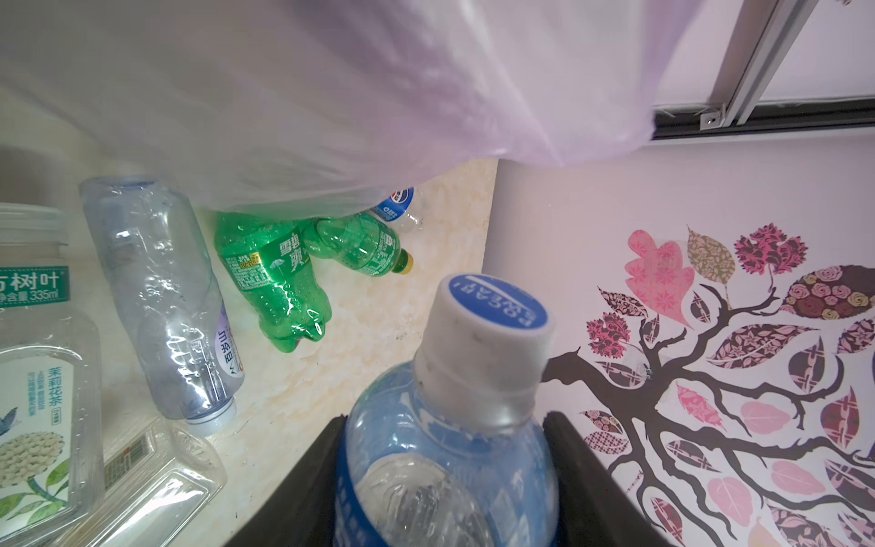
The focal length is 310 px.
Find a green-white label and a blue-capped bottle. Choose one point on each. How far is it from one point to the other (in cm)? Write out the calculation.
Green-white label: at (262, 268), depth ≈ 24.3 cm
Blue-capped bottle: at (448, 475), depth ≈ 6.6 cm
Offset in the image plane ≈ 15.0 cm
Depth offset = 24.3 - 6.6 = 17.7 cm
Total distance = sqrt(offset in the image plane^2 + depth offset^2) = sqrt(15.0^2 + 17.7^2) = 23.2 cm
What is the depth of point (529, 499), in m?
0.066
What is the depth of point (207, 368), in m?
0.225
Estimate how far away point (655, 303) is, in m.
0.588
